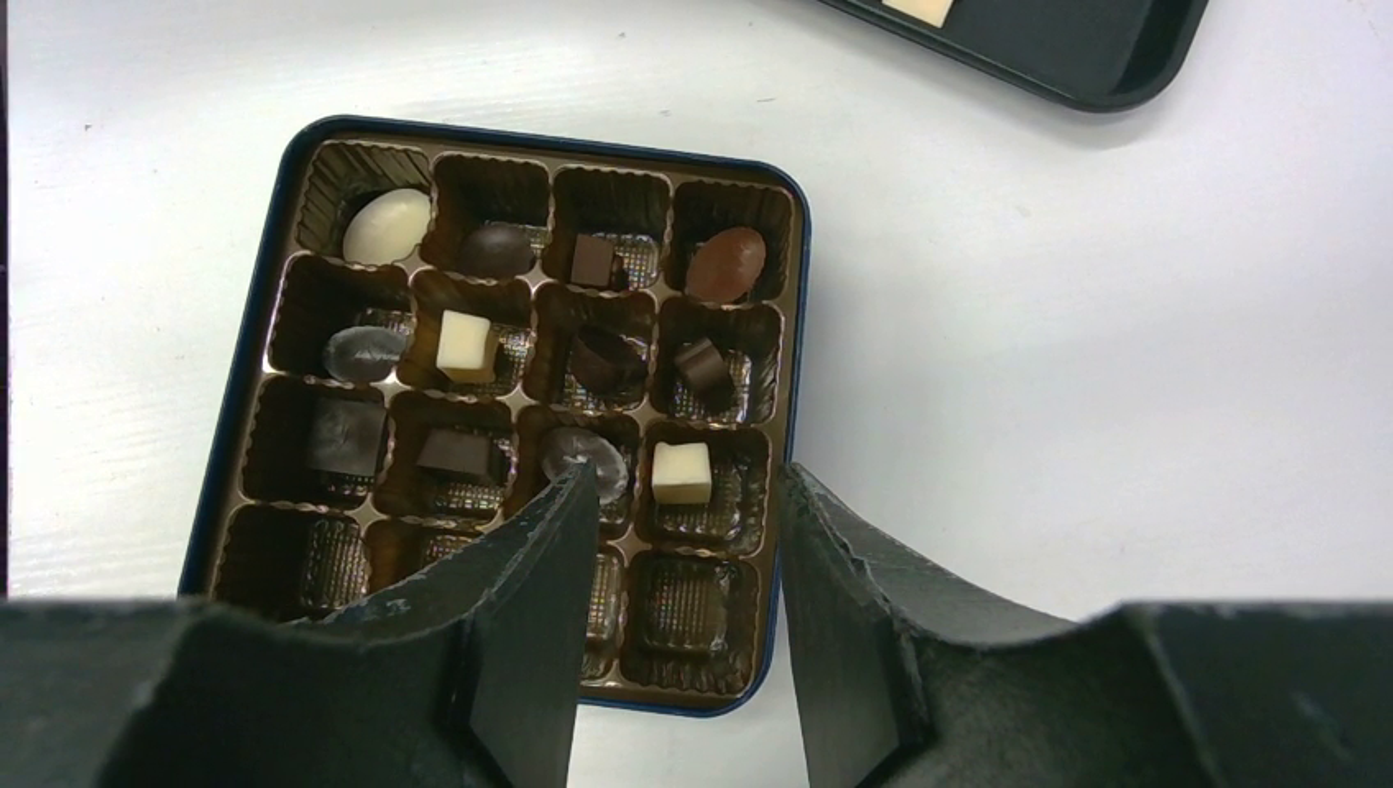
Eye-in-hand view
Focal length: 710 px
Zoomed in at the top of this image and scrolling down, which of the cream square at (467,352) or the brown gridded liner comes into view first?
the cream square
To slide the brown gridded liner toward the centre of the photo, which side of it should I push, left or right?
left
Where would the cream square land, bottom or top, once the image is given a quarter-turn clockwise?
top
